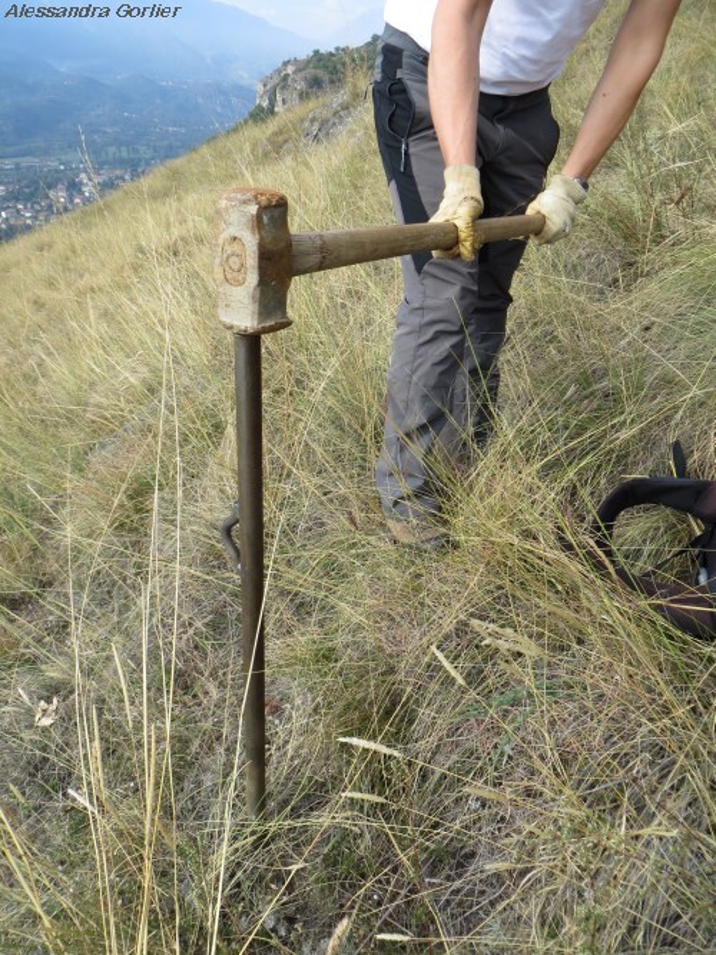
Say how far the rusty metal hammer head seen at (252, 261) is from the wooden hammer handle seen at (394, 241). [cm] 27 cm
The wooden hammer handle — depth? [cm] 129 cm
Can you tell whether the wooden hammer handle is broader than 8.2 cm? no
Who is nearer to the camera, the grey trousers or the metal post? the metal post
